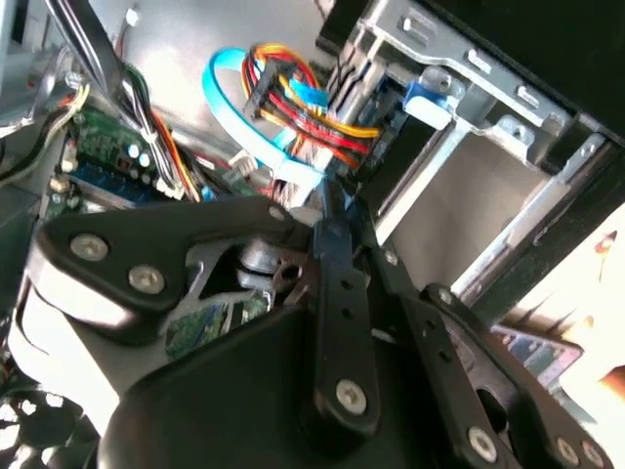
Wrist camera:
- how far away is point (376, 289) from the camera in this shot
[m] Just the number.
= 0.111
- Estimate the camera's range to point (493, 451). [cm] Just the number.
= 6.5
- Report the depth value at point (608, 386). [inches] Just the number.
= 22.1
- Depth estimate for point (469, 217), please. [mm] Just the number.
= 218
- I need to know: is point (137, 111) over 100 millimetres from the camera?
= Yes
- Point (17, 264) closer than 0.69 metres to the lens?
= Yes
